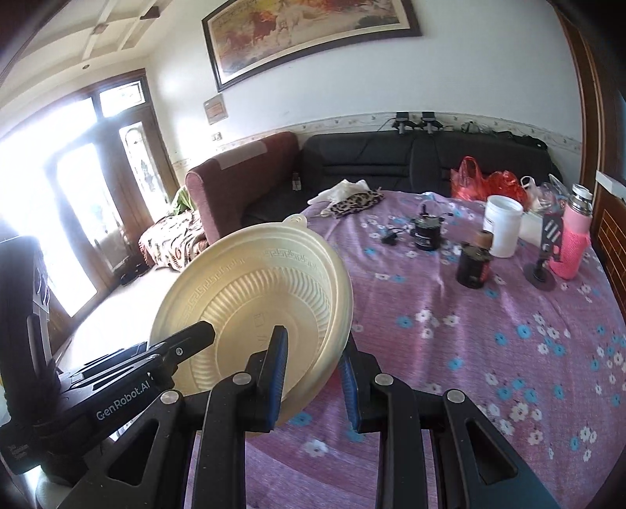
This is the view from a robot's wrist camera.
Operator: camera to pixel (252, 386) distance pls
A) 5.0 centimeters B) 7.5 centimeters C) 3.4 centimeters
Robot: B
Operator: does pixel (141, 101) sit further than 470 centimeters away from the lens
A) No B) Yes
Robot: A
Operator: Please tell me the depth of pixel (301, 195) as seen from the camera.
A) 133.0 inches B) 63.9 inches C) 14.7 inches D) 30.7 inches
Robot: B
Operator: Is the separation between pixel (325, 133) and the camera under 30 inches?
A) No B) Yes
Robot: A
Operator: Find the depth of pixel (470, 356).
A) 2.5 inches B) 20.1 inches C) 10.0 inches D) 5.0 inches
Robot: C
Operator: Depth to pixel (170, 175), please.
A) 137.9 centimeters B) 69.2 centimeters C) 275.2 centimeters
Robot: C
